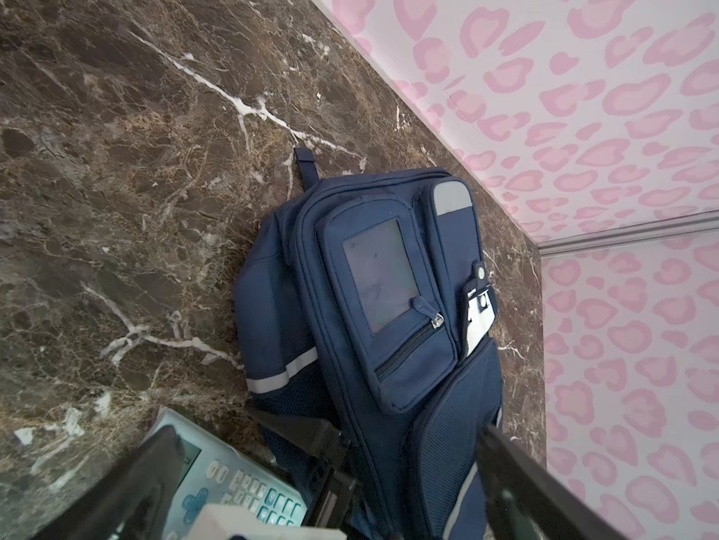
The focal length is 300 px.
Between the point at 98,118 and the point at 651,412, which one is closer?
the point at 98,118

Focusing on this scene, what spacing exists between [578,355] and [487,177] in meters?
0.48

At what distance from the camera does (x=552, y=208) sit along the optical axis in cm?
78.5

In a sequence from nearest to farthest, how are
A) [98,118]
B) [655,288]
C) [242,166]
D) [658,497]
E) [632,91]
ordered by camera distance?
[98,118], [242,166], [632,91], [658,497], [655,288]

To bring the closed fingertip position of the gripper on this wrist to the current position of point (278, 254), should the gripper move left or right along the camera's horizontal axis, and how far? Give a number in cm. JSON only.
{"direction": "left", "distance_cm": 5.8}

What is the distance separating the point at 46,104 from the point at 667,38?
69.0 centimetres

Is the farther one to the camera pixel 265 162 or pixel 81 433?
pixel 265 162

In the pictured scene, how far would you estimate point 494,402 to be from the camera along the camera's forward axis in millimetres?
420

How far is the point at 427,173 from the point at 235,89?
22.7 cm

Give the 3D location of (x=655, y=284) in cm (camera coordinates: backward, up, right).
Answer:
(-77.4, -3.1, 67.0)

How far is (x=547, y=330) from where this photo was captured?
0.89 meters

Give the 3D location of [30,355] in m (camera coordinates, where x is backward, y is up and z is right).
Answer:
(-0.167, -0.051, -0.208)

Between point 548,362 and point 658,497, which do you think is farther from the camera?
point 548,362

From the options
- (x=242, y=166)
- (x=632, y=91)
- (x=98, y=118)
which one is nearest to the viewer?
(x=98, y=118)

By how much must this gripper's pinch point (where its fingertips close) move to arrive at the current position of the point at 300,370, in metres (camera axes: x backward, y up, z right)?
(-0.166, -0.031, -0.041)

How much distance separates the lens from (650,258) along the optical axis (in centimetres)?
79.5

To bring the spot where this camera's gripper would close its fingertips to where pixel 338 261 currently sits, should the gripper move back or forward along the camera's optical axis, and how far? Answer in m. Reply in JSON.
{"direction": "forward", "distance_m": 0.153}

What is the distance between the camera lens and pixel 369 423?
0.25 m

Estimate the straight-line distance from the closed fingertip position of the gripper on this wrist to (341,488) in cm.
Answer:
10.8

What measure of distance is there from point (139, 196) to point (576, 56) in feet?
1.93

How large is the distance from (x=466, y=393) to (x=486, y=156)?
19.44 inches

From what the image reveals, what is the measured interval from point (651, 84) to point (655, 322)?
50.0cm

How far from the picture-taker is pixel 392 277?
0.961ft

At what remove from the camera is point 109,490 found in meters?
0.06

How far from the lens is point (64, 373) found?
0.584 feet

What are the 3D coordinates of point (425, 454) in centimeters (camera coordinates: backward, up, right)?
(-25.5, -14.1, 5.2)

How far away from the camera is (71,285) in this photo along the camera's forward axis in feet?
0.61
